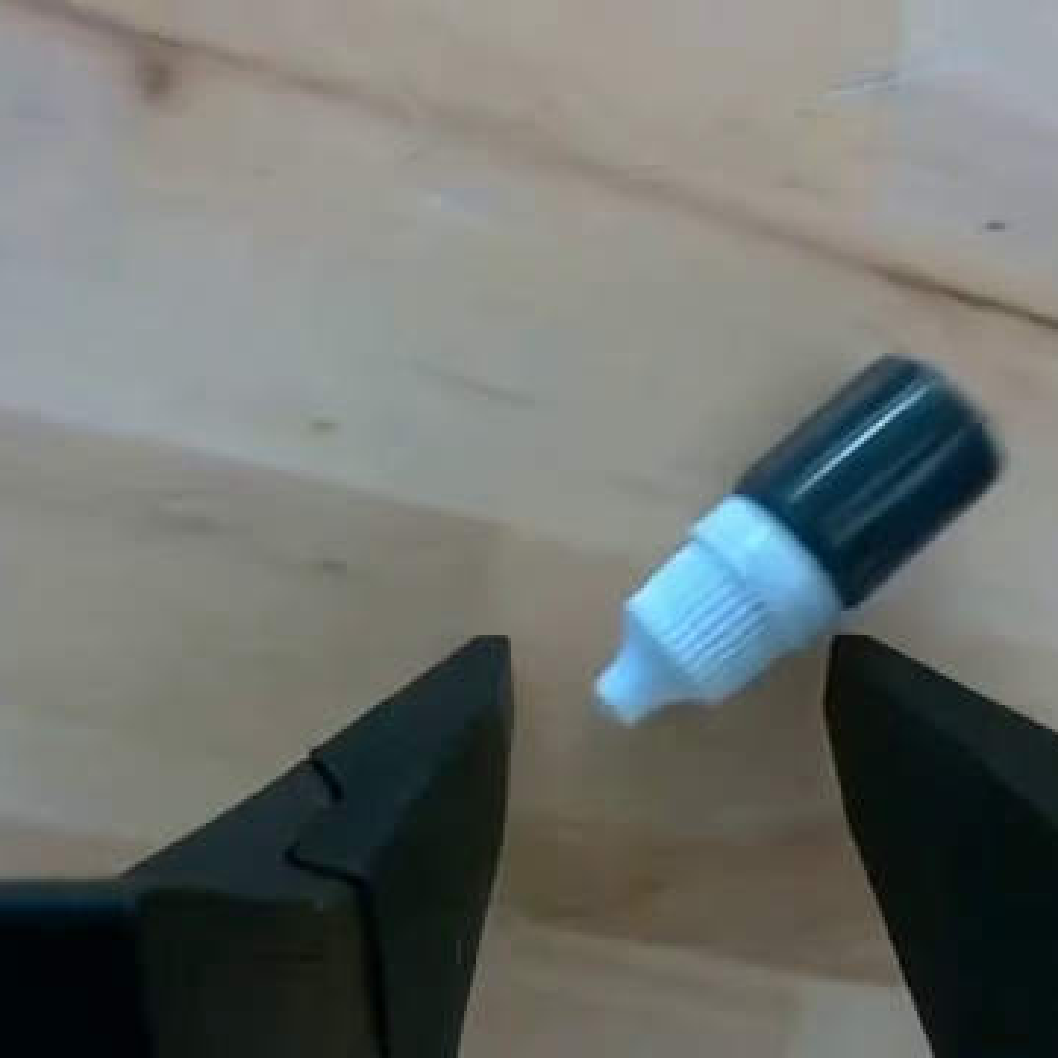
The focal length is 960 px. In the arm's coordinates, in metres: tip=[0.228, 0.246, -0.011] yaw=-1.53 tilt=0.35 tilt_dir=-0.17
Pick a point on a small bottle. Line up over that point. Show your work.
Small bottle: at (827, 530)
Where the gripper would land: (693, 685)
Offset right in the picture ≈ 0.012 m
Offset up in the picture ≈ 0.019 m
Picture right, in the arm's axes = (cos(yaw), sin(yaw)) = (cos(-1.53), sin(-1.53)) = (0.041, -0.999)
Picture up, in the arm's axes = (-sin(yaw), cos(yaw)) = (0.999, 0.041)
Move = offset right × picture right + offset up × picture up = 0.012 × (0.041, -0.999) + 0.019 × (0.999, 0.041) = (0.019, -0.011) m
New position = tip + move = (0.228, 0.246) + (0.019, -0.011) = (0.247, 0.235) m
Length of the move = √(0.019² + (-0.011)²) = 0.022 m
Already lined up (within 0.02 m)? 0.022 ≥ 0.02, so no
